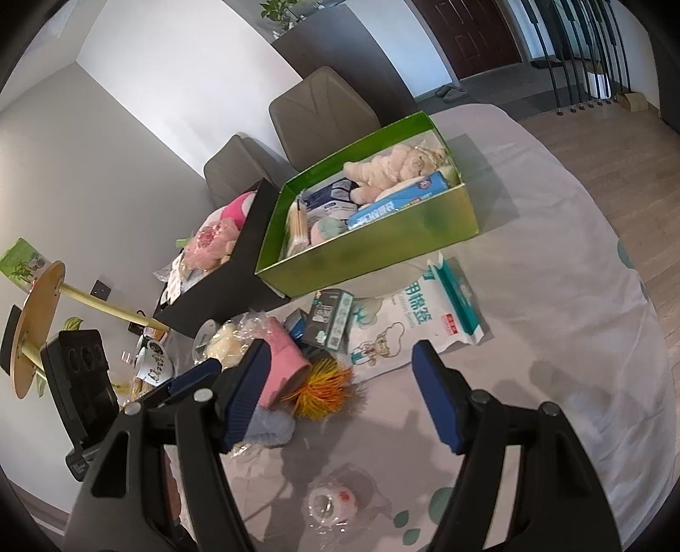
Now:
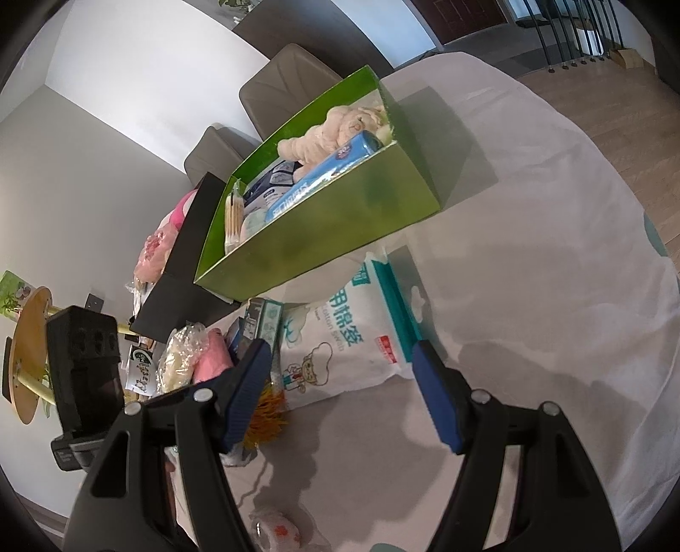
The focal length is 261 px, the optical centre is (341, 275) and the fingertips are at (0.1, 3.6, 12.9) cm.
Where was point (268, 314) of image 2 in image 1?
[343, 302]
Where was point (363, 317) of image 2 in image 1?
[433, 302]
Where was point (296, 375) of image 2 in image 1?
[368, 350]
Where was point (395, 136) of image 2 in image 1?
[462, 178]
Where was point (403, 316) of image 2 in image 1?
[458, 303]
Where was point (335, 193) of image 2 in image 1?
[409, 213]
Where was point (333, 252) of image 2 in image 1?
[388, 260]
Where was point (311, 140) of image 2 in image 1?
[377, 167]
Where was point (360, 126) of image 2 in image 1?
[421, 163]
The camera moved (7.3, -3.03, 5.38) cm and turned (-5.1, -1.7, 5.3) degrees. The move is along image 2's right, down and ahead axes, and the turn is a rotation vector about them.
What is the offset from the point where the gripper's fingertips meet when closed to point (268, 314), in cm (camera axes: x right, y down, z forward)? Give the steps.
Match in image 1: (343, 302)
Lens distortion: small
Without the rotation = (343, 302) rotated by (5.1, 1.7, -5.3) degrees = (352, 278)
Disparity in x = 352 − 268 = 84 px
Pixels from centre = 352 − 341 = 11 px
Depth = (focal length × move right − pixels from centre × move ahead) / disparity = (261 × 7.3 − 11 × 5.38) / 84 = (1905.3 − 59.18) / 84 = 1846.12 / 84 = 22.0 cm
Right of the camera ≈ -6.3 cm
Down from the camera ≈ 3.4 cm
From the fingertips = (right, down, depth) − fingertips = (-6.3, 3.4, 22.0) − (0.1, 3.6, 12.9) = (-6.4, -0.2, 9.1) cm
If I closed now, would that point be between the fingertips? no
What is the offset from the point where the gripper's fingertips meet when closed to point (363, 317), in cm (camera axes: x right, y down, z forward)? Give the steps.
Match in image 1: (433, 302)
Lens distortion: too large to triangulate
Depth ≈ 15.9 cm
Right of the camera = (x − centre x) × depth / focal length = (363 − 341) × 15.9 / 261 = 1.3 cm
Down from the camera = (y − centre y) × depth / focal length = (317 − 275) × 15.9 / 261 = 2.6 cm
From the fingertips = (right, down, depth) − fingertips = (1.3, 2.6, 15.9) − (0.1, 3.6, 12.9) = (1.2, -1.0, 3.0) cm
If I closed now, would that point be between the fingertips? no
